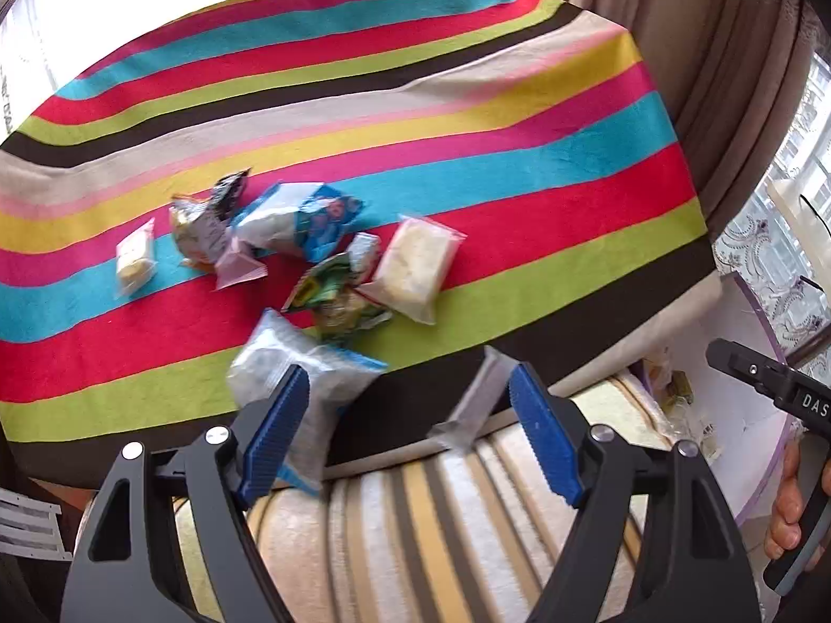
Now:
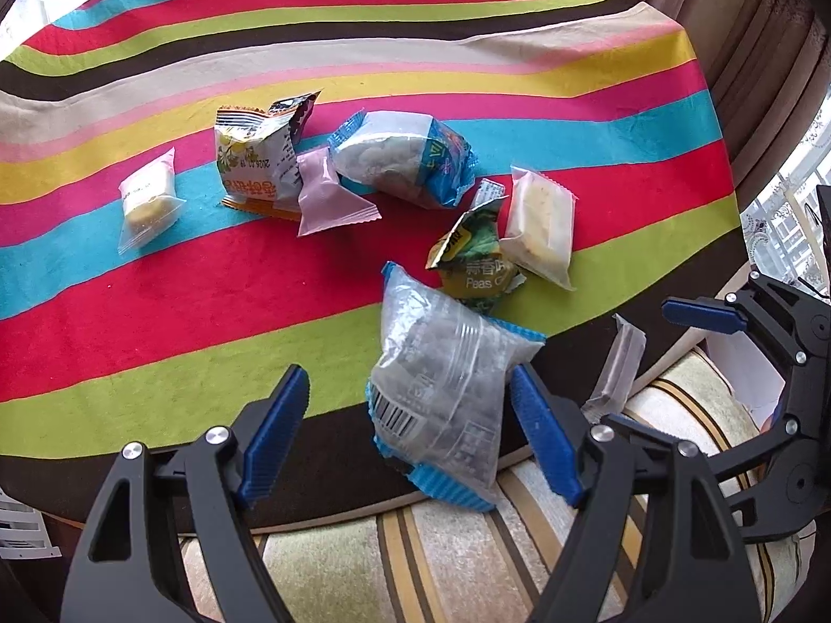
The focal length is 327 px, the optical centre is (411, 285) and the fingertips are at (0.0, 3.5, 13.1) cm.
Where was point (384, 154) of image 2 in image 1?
[269, 227]
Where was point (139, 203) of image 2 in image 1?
[126, 264]
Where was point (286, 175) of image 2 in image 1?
[215, 244]
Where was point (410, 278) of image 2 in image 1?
[275, 319]
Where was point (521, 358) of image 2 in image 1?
[346, 382]
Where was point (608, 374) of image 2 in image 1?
[462, 403]
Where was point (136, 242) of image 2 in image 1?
[126, 291]
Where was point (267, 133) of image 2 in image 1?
[195, 217]
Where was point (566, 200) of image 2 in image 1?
[443, 240]
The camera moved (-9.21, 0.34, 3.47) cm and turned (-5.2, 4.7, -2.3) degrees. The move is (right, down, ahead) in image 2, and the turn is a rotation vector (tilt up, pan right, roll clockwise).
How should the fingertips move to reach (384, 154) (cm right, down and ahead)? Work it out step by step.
Same point in image 1: (269, 227)
Lens distortion: too large to triangulate
Estimated depth: about 14.8 cm
Right of the camera: about -1.3 cm
Down from the camera: about -6.3 cm
From the fingertips = (right, down, depth) - fingertips = (-1.3, -6.3, 14.8) - (0.0, 3.5, 13.1) = (-1.3, -9.8, 1.7) cm
Between the fingers? no
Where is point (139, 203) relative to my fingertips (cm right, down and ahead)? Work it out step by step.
Same point in image 1: (126, 264)
Lens distortion: too large to triangulate
Estimated depth: about 13.7 cm
Right of the camera: about -15.9 cm
Down from the camera: about -4.8 cm
From the fingertips = (right, down, depth) - fingertips = (-15.9, -4.8, 13.7) - (0.0, 3.5, 13.1) = (-15.9, -8.3, 0.6) cm
Between the fingers? no
